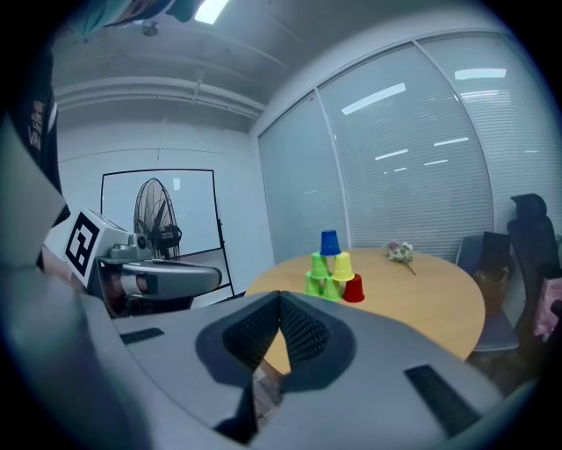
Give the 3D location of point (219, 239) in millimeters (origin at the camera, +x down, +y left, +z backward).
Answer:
(170, 692, -1369)

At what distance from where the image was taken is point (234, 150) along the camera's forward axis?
1.834 meters

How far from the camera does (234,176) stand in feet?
5.856

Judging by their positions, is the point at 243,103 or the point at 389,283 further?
the point at 243,103

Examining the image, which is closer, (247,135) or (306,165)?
(306,165)

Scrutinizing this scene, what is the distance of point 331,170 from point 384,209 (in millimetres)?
555

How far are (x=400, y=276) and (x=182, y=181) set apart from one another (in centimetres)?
184.6

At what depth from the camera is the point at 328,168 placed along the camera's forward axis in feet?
3.652

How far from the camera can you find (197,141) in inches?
60.37

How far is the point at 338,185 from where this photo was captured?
107.0 cm

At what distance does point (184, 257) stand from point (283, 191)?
138.7 centimetres

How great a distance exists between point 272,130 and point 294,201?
1.083m

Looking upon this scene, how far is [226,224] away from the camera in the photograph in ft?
5.417

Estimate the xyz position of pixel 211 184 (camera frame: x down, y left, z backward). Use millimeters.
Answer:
(-447, 796, -1352)

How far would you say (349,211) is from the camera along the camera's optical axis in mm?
1031

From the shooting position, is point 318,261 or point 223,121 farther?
point 223,121

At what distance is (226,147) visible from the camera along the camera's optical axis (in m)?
1.770
